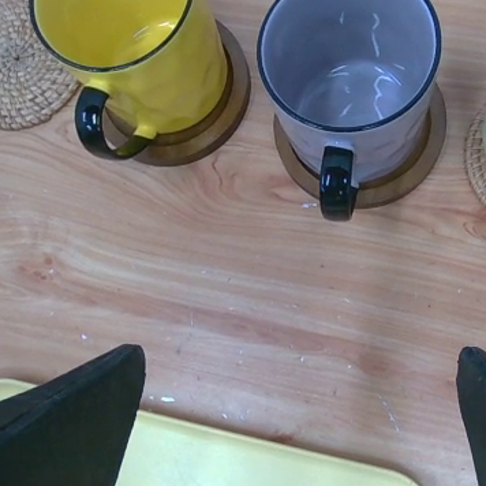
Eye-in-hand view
How far laterally do the gripper fingers have to travel to be aligned with the yellow cup at (135, 34)? Answer: 0.115 m left.
Is the target, the woven coaster at (4, 79), left or right of where the fingers are? Answer: Left.
How far must you still advance to be level with the yellow cup at (135, 34)? Answer: 0.270 m.
